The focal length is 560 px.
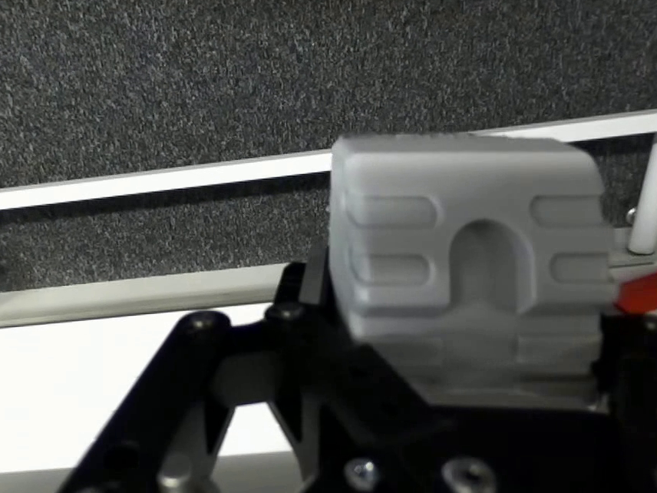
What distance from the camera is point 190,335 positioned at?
0.417 ft

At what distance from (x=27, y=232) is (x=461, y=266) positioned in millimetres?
1059

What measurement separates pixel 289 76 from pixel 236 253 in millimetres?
343

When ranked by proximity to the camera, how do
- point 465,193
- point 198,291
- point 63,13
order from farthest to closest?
point 198,291, point 63,13, point 465,193

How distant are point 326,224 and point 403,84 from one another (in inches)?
10.88

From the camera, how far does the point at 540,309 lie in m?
0.132

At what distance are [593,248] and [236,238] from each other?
3.037 ft

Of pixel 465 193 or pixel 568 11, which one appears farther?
pixel 568 11

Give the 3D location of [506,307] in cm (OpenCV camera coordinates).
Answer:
(4.2, 1.4, 13.4)

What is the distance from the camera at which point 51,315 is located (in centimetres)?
99.3

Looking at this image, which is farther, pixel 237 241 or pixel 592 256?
pixel 237 241

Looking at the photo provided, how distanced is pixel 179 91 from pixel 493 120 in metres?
0.509

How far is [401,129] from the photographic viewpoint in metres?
0.927

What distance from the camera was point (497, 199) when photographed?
13.4 centimetres

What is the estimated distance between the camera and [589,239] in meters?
0.134

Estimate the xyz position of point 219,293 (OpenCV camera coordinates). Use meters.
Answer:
(-0.196, 0.085, 0.998)

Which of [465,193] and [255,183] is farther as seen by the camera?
[255,183]

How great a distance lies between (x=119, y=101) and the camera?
0.901 meters

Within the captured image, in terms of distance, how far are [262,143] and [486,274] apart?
0.837m

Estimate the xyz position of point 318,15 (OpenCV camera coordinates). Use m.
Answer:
(-0.016, -0.344, 0.841)

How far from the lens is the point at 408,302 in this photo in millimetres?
129

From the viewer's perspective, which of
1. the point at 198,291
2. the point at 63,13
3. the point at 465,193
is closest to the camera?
the point at 465,193

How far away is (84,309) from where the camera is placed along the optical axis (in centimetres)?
99.7
